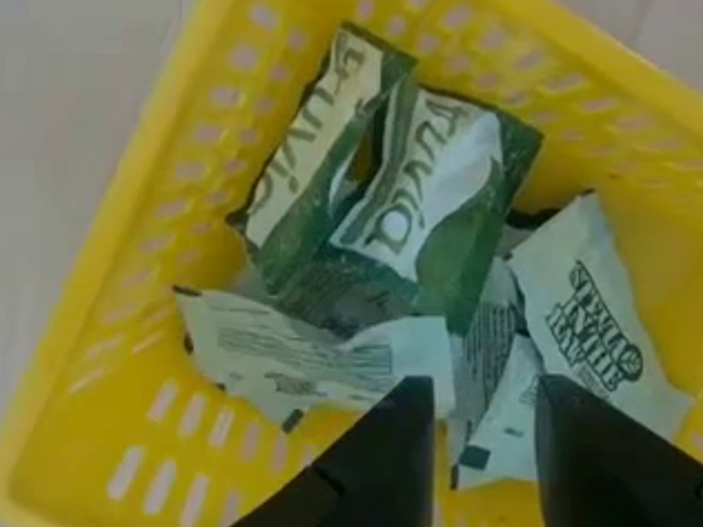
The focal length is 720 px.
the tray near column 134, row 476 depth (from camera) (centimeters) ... 13
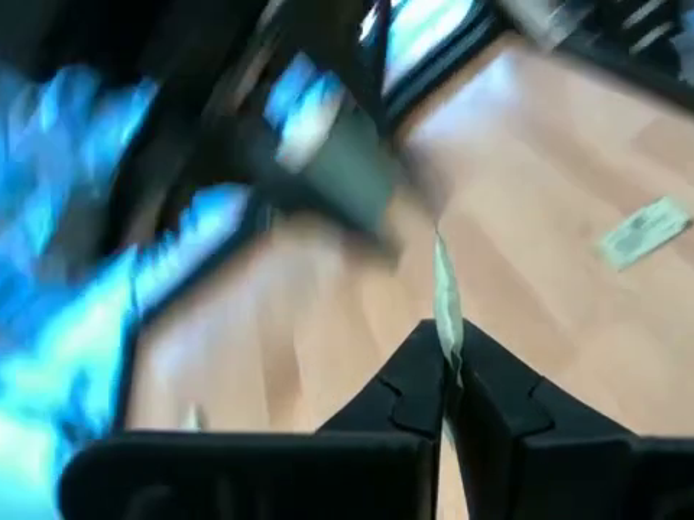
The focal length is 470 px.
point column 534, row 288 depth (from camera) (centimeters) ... 37
